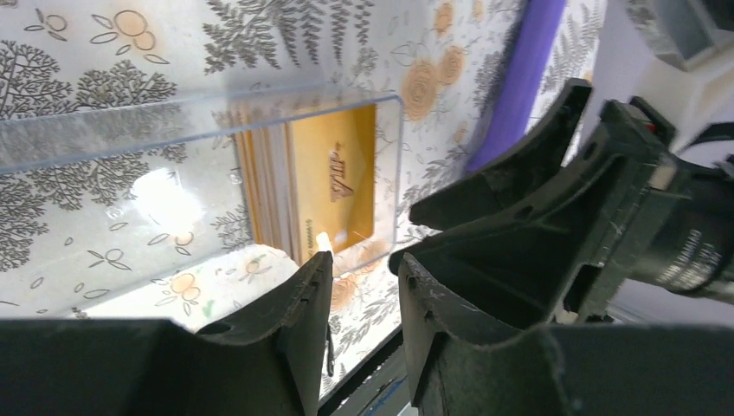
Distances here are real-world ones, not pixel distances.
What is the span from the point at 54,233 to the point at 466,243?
0.182 meters

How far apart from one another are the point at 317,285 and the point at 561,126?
0.162 meters

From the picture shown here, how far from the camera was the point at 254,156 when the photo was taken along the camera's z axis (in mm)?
209

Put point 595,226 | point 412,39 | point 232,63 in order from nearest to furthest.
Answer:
point 595,226 < point 232,63 < point 412,39

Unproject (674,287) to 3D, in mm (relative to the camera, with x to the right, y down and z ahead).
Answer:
(135, 33, 163)

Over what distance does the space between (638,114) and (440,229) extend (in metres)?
0.123

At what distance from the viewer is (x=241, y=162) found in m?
0.208

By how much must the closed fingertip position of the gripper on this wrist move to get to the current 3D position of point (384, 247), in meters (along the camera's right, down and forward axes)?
(0.016, 0.013, 0.182)

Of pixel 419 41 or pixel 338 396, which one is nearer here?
pixel 419 41

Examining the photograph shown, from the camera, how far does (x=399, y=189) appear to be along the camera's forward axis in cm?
31.6

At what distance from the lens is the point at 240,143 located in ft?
0.667

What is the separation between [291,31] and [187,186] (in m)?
0.100

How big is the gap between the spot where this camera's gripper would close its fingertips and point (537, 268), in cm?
7.8

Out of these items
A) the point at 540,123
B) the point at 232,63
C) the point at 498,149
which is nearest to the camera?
the point at 232,63

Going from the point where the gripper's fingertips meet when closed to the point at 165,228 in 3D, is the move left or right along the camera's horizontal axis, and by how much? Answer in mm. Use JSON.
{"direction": "left", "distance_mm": 103}

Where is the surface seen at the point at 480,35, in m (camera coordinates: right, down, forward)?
(0.096, -0.152, 0.318)

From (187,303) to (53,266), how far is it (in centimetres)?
6.9

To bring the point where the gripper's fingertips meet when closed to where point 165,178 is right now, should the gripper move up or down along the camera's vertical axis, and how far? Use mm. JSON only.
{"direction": "up", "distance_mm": 35}

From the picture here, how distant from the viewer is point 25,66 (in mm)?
136

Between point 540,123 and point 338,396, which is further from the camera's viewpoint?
point 338,396

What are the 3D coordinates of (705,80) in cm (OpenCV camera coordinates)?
(12.4, -4.9, 13.6)

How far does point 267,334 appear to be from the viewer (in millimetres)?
66

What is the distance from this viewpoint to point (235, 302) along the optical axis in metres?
0.240

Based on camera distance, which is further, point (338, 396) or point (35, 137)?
point (338, 396)

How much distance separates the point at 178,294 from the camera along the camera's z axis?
0.690ft

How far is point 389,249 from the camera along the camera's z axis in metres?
0.338

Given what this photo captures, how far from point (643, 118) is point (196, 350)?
0.181m
